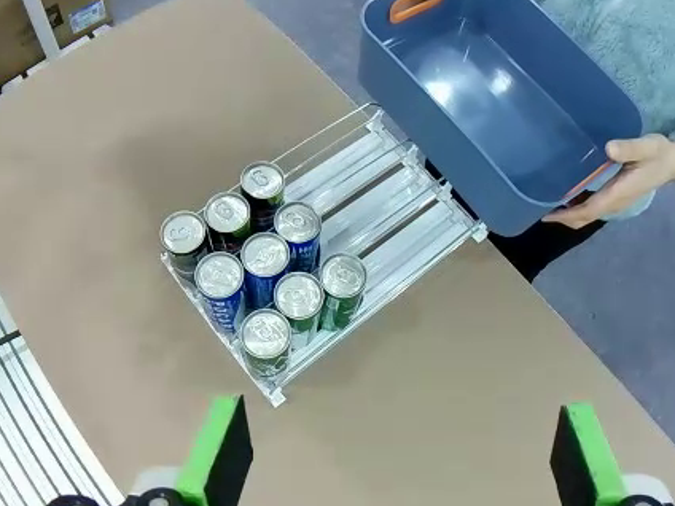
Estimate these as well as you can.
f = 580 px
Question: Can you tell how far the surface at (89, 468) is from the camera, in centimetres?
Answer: 74.7 centimetres

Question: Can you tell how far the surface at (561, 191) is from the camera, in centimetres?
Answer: 57.9 centimetres

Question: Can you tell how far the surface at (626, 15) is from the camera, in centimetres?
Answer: 54.9 centimetres

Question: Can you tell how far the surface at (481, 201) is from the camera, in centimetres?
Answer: 54.7 centimetres

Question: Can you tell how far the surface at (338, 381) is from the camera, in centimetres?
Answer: 70.0 centimetres

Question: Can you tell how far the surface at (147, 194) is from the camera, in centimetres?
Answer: 78.1 centimetres

